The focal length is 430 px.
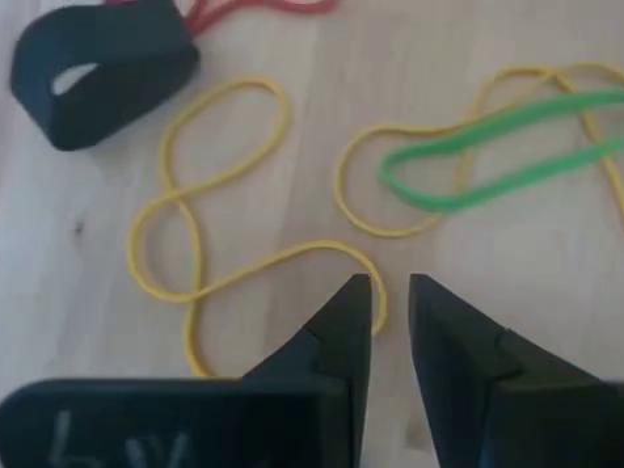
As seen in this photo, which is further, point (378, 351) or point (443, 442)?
point (378, 351)

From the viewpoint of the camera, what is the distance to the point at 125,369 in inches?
5.20

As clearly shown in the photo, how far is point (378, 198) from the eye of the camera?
127 mm

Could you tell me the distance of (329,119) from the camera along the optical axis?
13.1 cm

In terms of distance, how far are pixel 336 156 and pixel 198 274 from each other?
5.4 cm

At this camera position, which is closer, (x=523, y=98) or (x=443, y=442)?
(x=443, y=442)

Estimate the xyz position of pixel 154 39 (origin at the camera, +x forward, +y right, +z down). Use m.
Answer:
(0.120, -0.043, -0.053)

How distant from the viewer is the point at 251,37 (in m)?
0.136

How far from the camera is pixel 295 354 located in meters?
0.067

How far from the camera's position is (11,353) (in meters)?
0.137

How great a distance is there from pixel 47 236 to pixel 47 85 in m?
0.047

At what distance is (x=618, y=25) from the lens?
0.122 m

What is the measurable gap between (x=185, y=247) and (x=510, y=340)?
97 millimetres

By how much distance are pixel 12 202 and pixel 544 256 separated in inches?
6.46

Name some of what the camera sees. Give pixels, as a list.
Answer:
- wide black band (100,64)
- green band (518,150)
- yellow band (218,178)

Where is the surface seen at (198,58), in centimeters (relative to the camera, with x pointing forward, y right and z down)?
(12.8, -3.3, -5.2)

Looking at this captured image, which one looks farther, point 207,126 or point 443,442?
point 207,126

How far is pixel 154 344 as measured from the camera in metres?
0.132
